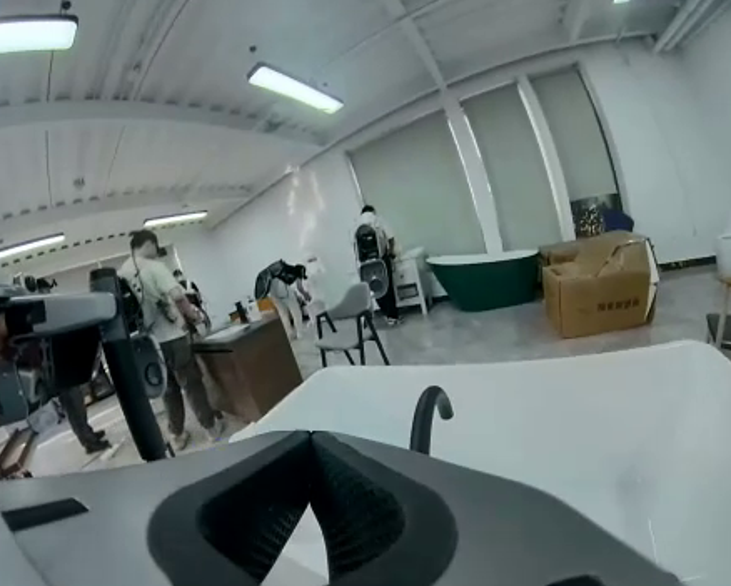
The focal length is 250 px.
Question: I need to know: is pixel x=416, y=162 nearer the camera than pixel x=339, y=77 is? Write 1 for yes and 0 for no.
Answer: 0

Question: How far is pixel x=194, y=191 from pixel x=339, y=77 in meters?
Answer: 2.93 m.

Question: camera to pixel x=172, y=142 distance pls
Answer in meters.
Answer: 2.17 m.

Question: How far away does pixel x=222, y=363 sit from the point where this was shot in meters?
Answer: 1.50 m.

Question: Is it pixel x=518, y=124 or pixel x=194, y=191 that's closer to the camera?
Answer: Pixel x=518, y=124.

